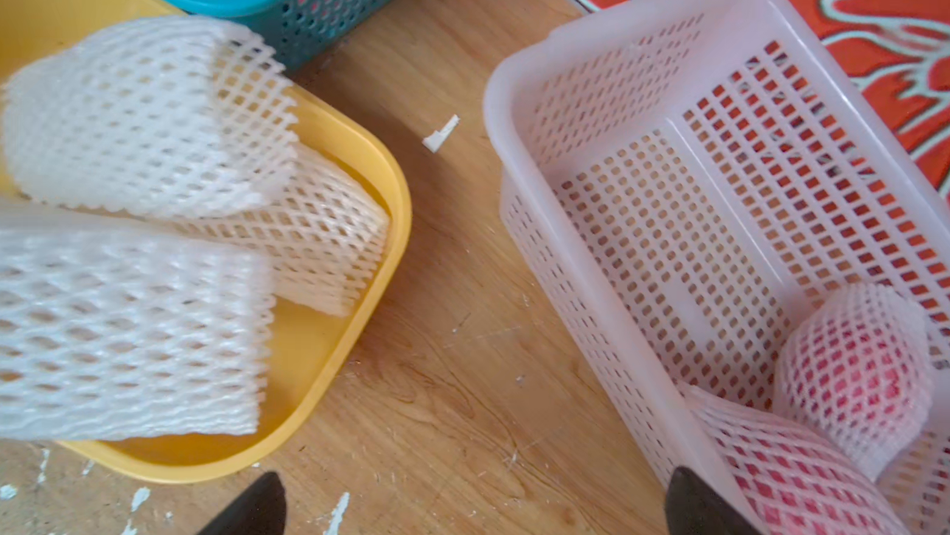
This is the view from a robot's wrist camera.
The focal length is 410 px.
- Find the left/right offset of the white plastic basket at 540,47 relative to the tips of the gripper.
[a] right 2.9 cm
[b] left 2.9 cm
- a
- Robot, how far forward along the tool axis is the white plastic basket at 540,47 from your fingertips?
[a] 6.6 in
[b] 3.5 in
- a
